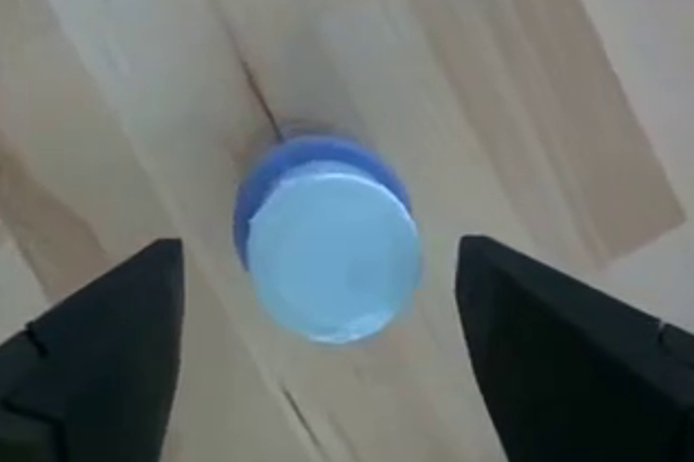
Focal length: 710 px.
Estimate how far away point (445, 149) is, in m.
0.19
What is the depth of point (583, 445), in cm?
7.4
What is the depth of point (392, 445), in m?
0.20
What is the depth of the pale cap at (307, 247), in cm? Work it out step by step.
True span ≈ 2.7 cm
Endpoints: (249, 273), (409, 202)
Span in the image = √((409 - 249)² + (273 - 202)²) = 175 px
Distance from the camera = focal length · true span / span in the image = 710 · 2.7 / 175 = 11.0 cm
